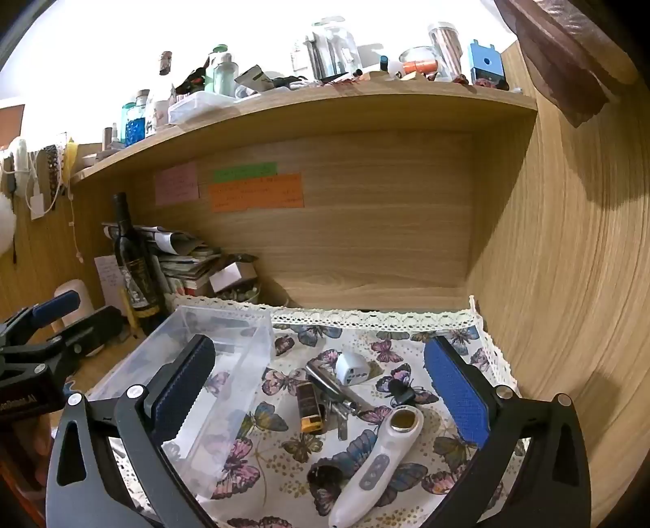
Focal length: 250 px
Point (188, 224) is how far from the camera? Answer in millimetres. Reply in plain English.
Maybe 525 mm.
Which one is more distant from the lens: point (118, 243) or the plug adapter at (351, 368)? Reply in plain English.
That's point (118, 243).
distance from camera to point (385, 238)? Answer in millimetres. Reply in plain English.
The depth is 450 mm.
